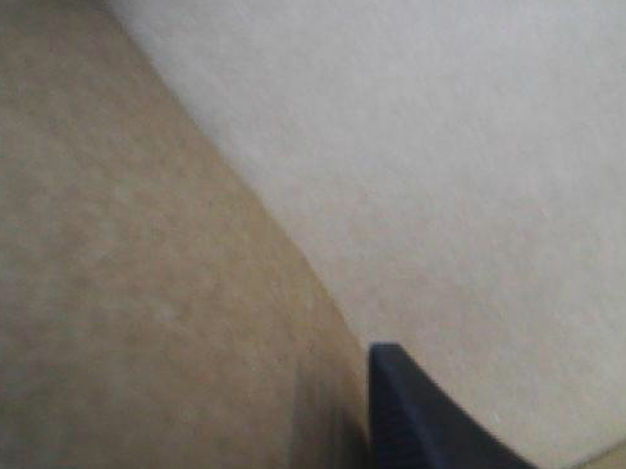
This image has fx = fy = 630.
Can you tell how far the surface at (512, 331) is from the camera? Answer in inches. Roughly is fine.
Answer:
It's 7 inches away.
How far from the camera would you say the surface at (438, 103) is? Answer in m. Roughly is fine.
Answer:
Somewhere near 0.16 metres.
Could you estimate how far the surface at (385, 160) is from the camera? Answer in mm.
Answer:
The camera is 165 millimetres from the surface at (385, 160).
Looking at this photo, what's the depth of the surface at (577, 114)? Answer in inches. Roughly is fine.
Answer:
I'd say 6 inches.
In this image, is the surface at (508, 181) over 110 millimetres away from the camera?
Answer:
Yes.
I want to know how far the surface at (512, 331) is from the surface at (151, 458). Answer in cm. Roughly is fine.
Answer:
Roughly 13 centimetres.
